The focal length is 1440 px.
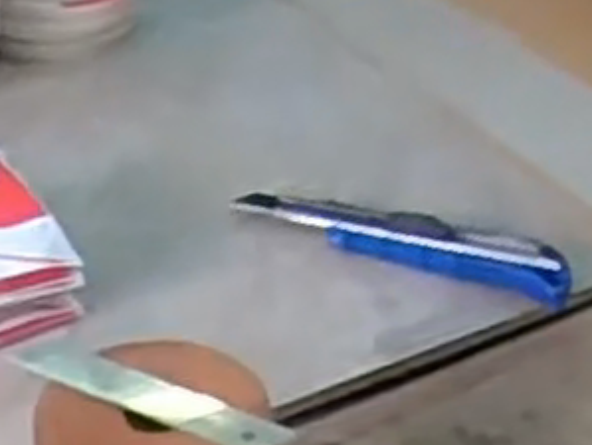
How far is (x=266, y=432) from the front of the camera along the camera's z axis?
46.9cm

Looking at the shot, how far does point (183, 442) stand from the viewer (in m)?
0.463

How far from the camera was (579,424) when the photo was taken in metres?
0.629

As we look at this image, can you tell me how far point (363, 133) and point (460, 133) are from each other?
5.5 centimetres

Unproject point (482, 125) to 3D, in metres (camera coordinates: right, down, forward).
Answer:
(0.105, -0.055, 0.812)

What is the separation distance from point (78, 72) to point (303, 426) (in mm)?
300

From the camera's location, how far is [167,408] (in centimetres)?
47.5

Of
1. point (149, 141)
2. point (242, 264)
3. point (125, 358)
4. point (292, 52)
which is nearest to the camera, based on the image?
point (125, 358)

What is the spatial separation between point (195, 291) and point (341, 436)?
0.105 metres

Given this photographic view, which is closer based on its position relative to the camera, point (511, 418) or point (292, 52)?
point (511, 418)

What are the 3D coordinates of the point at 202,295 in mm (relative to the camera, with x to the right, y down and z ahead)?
(-43, 34, 670)

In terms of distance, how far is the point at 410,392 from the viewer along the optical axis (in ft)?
2.090

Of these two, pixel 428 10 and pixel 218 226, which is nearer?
pixel 218 226

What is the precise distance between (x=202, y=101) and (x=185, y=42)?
6.9cm

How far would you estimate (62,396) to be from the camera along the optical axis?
18.75 inches

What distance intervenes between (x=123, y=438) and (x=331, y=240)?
25.5 cm

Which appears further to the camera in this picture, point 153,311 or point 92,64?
point 92,64

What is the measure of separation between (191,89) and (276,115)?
52mm

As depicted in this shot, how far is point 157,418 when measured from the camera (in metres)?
0.470

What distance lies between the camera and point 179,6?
2.970 feet

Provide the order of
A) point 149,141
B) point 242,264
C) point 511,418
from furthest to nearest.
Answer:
point 149,141, point 242,264, point 511,418

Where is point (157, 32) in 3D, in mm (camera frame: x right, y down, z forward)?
(-84, -115, 870)

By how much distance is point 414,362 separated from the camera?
640mm
